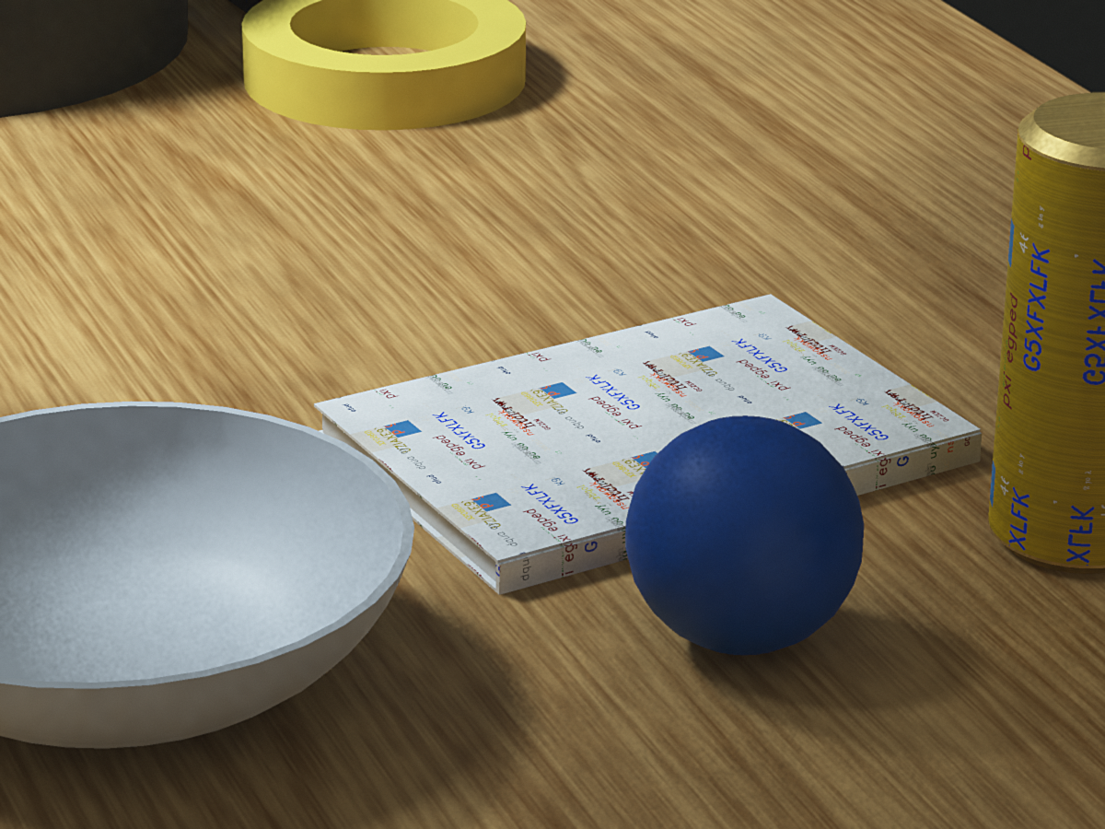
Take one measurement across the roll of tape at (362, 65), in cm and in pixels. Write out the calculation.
Physical span ~ 11.2 cm
Edge pixels: (243, 65), (525, 65)
Span in the image = 525 - 243 = 282 px
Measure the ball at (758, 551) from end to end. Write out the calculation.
Physical span ~ 6.5 cm
Edge pixels: (664, 447), (824, 623)
Span in the image = sqrt((824 - 664)**2 + (623 - 447)**2) = 238 px
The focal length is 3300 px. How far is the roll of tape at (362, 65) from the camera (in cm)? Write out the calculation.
Depth = focal length * physical span / span in the image = 3300 * 11.2 / 282 = 131.1 cm
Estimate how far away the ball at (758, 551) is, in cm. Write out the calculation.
Depth = focal length * physical span / span in the image = 3300 * 6.5 / 238 = 90.1 cm
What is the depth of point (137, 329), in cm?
112.1
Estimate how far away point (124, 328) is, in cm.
112.2
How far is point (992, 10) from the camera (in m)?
3.97
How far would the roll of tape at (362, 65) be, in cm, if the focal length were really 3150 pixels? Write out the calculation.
Depth = focal length * physical span / span in the image = 3150 * 11.2 / 282 = 125.1 cm
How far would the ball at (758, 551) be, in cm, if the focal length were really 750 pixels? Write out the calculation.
Depth = focal length * physical span / span in the image = 750 * 6.5 / 238 = 20.5 cm
